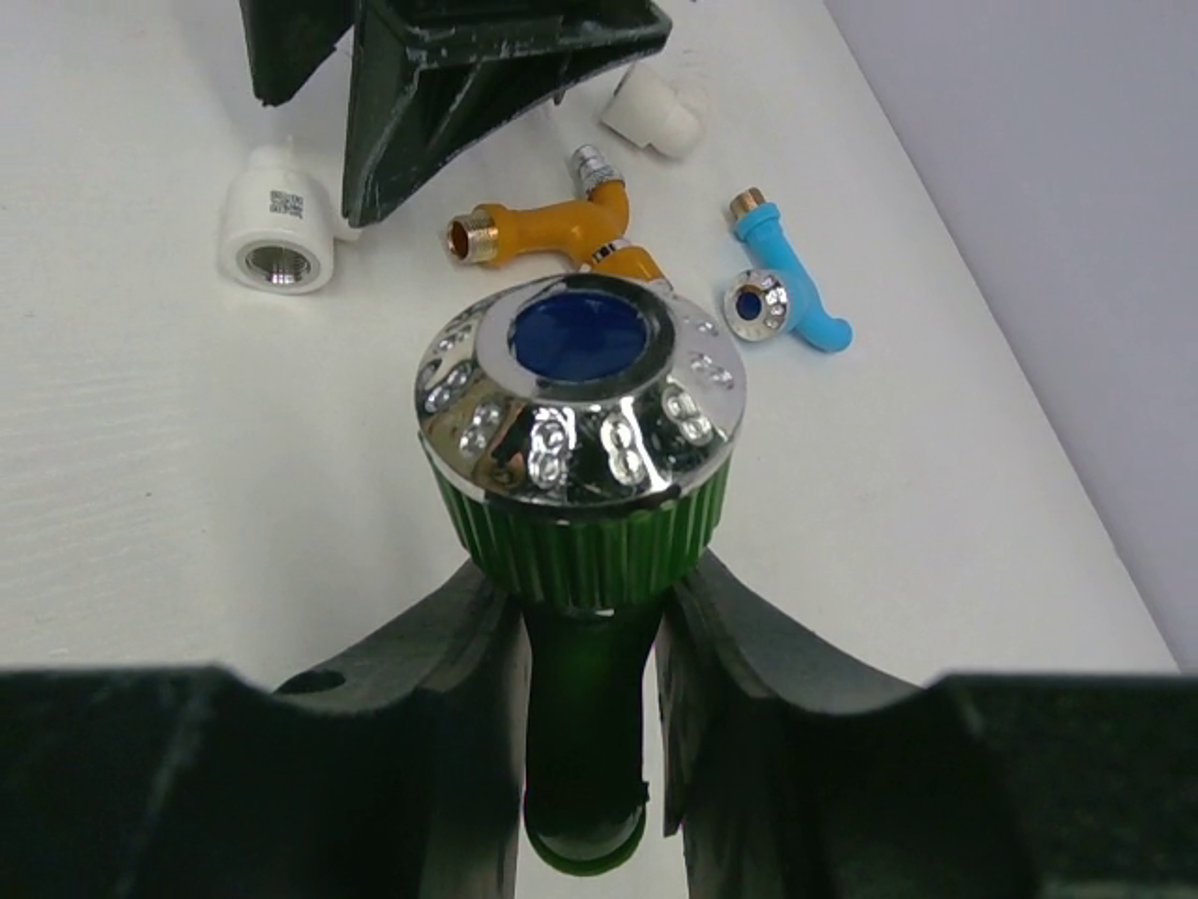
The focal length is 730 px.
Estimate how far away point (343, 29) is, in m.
0.261
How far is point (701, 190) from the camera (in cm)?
44.1
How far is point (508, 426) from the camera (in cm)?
7.6
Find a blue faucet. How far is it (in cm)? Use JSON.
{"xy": [772, 300], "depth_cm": 38.1}
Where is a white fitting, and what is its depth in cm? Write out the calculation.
Pixel: (650, 111)
Edge pixels: (615, 92), (700, 136)
Size in pixels = √((700 − 615)² + (136 − 92)²) = 96 px
Actual size ≈ 5.4 cm
Distance from the camera = focal length × actual size / size in pixels = 730 × 5.4 / 96 = 41.1 cm
